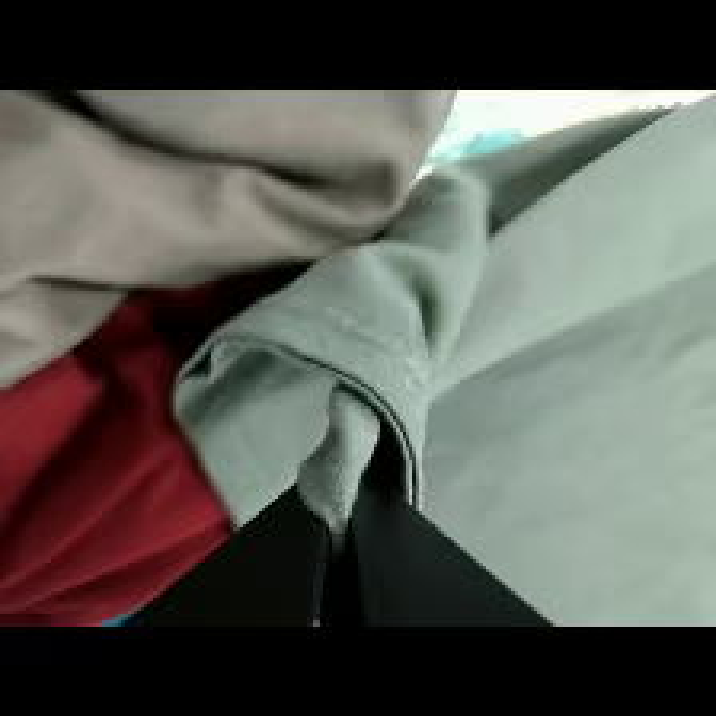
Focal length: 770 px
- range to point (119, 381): 9in
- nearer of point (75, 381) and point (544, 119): Point (75, 381)
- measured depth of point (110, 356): 9in
